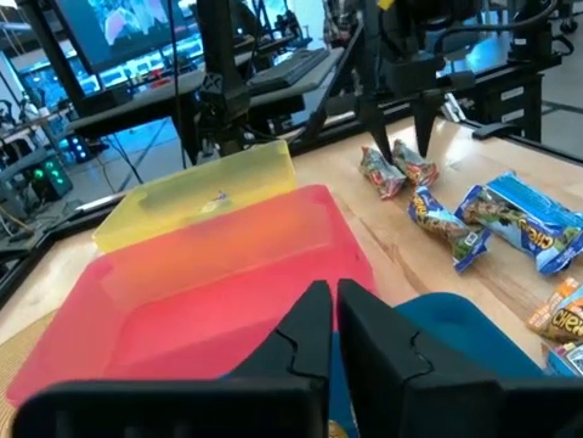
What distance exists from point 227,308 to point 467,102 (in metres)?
0.604

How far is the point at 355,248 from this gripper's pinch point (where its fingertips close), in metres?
0.186

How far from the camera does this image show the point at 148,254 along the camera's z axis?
15.99 inches

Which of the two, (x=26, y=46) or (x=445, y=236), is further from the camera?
(x=26, y=46)

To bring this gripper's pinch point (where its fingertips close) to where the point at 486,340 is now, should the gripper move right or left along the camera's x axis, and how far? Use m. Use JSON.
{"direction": "right", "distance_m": 0.086}

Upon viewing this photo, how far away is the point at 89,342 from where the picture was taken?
340 mm

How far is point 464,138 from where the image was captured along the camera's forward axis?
0.570 m

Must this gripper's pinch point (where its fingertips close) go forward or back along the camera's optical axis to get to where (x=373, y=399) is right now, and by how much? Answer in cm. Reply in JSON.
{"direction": "back", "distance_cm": 3.4}

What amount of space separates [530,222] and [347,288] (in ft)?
0.896

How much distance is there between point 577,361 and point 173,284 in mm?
352

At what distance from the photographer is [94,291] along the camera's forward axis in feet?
1.243

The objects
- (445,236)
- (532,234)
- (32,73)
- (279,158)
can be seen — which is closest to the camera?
(532,234)

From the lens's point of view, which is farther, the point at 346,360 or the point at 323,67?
the point at 323,67

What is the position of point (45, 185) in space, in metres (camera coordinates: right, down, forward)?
(-2.506, -0.339, 3.989)

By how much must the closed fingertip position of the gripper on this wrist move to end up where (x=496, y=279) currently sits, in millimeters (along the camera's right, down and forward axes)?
(150, 27, 196)

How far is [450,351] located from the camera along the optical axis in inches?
2.59

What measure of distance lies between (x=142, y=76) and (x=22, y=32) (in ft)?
14.039

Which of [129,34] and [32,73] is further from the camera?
[32,73]

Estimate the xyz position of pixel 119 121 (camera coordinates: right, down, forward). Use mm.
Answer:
(-493, -280, 1127)

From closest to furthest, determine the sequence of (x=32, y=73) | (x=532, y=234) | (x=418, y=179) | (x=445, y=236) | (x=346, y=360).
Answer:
1. (x=346, y=360)
2. (x=532, y=234)
3. (x=445, y=236)
4. (x=418, y=179)
5. (x=32, y=73)

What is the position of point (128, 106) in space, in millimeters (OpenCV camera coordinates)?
(-462, -317, 1112)

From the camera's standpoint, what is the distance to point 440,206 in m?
0.385

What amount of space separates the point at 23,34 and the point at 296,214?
17.263 ft

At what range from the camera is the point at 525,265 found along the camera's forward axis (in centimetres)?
30.9

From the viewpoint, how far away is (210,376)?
9.95 inches

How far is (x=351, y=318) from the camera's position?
0.283 feet

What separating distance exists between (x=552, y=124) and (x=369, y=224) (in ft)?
8.461
